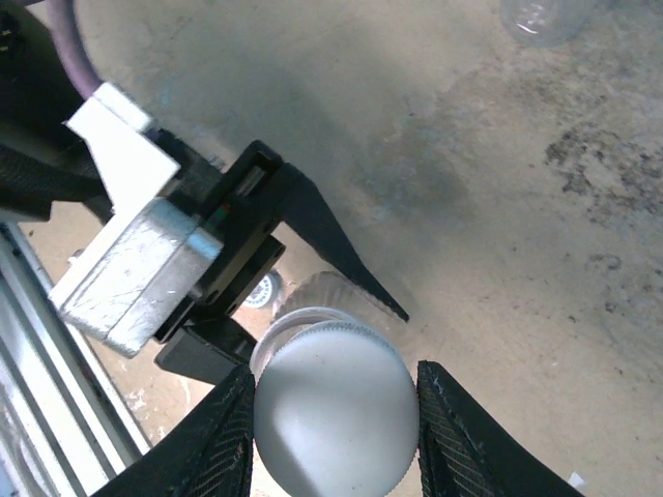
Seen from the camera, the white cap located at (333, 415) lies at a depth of 3 in.
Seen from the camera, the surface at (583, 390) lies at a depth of 11 in.
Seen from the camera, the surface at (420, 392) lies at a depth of 3 in.
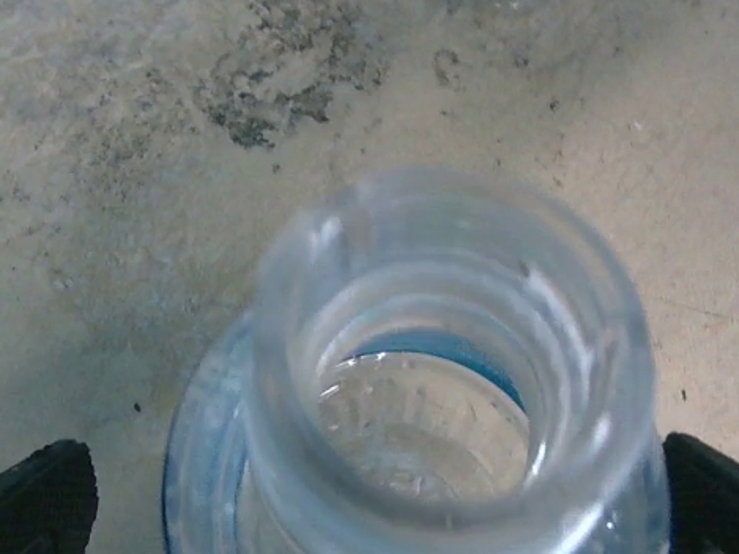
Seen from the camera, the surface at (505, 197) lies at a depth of 9 in.
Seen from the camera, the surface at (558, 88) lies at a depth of 10 in.
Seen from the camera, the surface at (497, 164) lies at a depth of 9 in.
